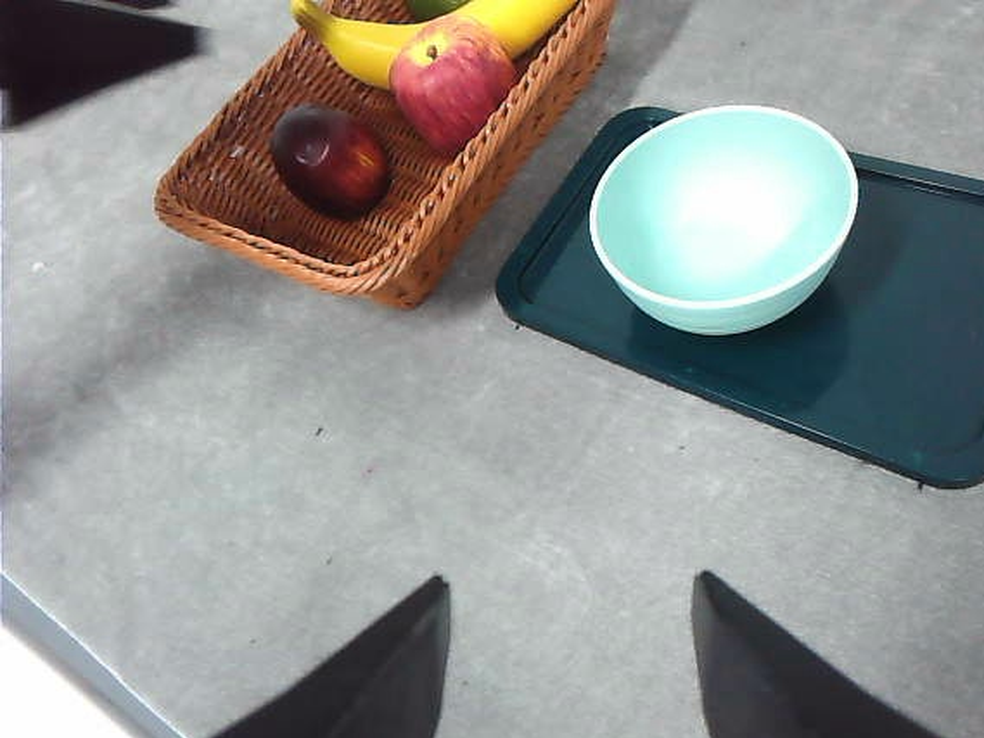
If the end effector wanted to touch the teal bowl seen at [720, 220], how should it shift along each of its own axes (cm)? -> 8.0 centimetres right; 1.8 centimetres up; 31.6 centimetres forward.
Left or right: which way must the jaws travel to line up with the red apple seen at [452, 76]? -> Left.
Compute the distance along the gripper's forward axis from the finger tips to the red apple seen at [452, 76]. (in cm) -> About 36.5 centimetres.
